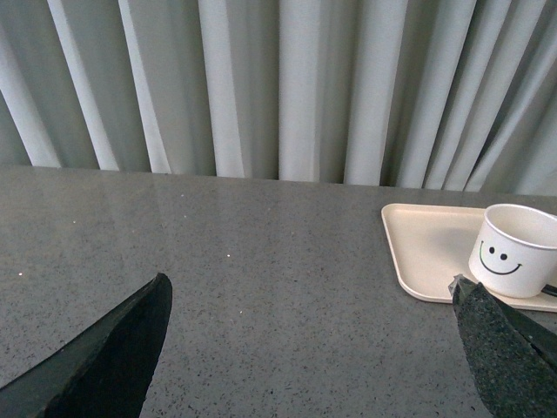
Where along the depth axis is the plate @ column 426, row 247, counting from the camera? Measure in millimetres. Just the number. 510
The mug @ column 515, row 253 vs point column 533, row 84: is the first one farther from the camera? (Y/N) N
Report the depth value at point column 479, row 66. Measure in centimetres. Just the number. 52.7
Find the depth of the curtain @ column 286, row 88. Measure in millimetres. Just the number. 594
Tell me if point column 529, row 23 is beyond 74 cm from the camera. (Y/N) N
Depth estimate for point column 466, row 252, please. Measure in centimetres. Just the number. 50.0
